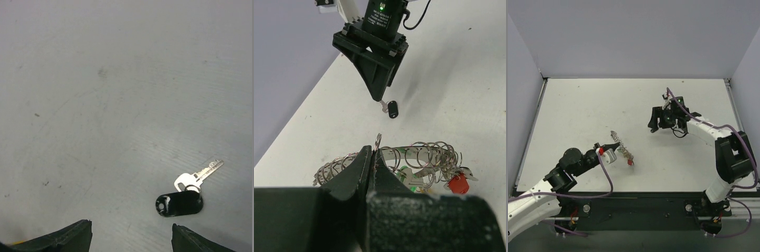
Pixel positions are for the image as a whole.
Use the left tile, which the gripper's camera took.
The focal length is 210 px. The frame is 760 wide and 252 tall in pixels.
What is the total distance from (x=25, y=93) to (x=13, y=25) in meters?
0.171

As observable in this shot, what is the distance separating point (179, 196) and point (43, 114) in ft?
0.766

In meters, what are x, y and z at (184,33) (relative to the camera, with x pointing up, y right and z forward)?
(0.106, 0.066, 0.232)

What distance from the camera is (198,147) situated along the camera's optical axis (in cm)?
20.1

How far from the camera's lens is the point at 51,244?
72 mm

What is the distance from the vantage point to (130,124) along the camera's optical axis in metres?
0.243

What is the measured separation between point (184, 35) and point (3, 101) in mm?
333

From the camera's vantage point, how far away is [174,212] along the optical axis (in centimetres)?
19.4

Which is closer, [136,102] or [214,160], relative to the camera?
[214,160]

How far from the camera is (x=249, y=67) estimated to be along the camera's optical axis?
19.1 cm

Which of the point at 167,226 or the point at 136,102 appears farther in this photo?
the point at 136,102

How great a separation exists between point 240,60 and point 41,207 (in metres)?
0.301

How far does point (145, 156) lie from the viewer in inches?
8.91

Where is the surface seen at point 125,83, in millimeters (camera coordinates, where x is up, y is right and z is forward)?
(53, -1, 258)

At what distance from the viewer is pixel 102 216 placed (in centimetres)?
23.8

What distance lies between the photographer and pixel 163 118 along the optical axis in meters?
0.224

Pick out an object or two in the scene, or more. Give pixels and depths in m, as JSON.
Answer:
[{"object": "small black-headed silver key", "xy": [182, 201], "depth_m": 0.192}]

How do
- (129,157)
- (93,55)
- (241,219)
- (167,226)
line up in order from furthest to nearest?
(93,55) > (129,157) > (167,226) > (241,219)
